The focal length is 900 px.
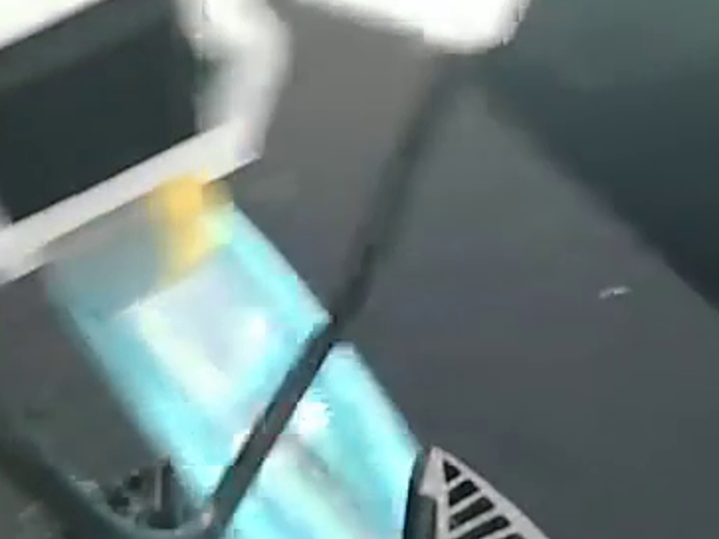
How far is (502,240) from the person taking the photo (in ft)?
1.58

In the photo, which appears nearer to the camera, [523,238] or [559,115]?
[523,238]

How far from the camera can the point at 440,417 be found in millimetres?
382

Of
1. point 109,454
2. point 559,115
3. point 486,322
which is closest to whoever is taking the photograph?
point 109,454

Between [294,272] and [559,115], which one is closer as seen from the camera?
[294,272]

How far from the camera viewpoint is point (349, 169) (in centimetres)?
48.7

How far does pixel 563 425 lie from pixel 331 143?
0.651 ft

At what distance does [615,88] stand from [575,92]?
0.03m

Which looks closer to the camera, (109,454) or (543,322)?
(109,454)

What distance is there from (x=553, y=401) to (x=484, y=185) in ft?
0.49

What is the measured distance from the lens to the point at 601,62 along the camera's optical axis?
2.501 ft

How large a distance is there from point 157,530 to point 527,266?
38.3 cm

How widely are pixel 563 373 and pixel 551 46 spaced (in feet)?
1.42

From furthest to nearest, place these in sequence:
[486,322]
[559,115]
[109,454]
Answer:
[559,115], [486,322], [109,454]

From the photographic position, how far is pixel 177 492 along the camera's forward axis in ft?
0.38

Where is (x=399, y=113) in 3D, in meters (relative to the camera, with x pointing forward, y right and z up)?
(0.543, 0.023, 0.091)

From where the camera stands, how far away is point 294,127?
0.50m

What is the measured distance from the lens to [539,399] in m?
0.41

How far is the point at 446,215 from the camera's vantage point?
0.49 metres

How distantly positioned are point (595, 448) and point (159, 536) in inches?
12.51

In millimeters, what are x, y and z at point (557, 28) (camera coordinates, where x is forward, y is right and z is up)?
(778, 160, 196)

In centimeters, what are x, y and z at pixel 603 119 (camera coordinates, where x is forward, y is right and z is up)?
(77.5, 19.7, 12.1)

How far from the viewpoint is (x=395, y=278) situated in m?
0.44
